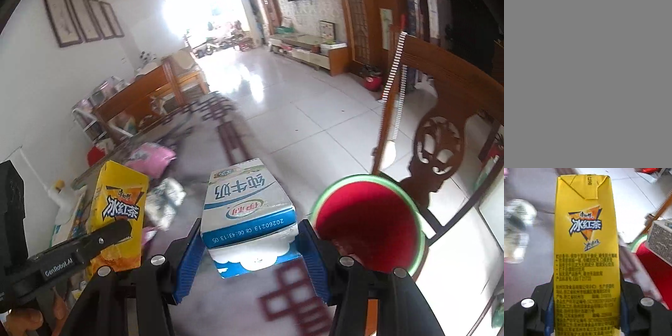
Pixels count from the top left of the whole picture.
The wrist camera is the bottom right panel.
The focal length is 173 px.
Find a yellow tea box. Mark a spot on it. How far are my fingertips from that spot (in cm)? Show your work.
Where the fingertips would meet: pixel (587, 271), depth ≈ 13.1 cm
Yellow tea box: pixel (587, 275), depth ≈ 9.0 cm
Forward = object depth − fingertip depth = 9.0 − 13.1 = -4.1 cm
Right of the fingertips ≈ 0.0 cm
Down from the fingertips ≈ -0.9 cm
Straight-line distance = √(forward² + right² + down²) = √((-4.1)² + 0.0² + (-0.9)²) = 4.2 cm
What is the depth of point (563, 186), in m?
0.107
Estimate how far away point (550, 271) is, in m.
0.259
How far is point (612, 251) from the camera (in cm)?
9.5
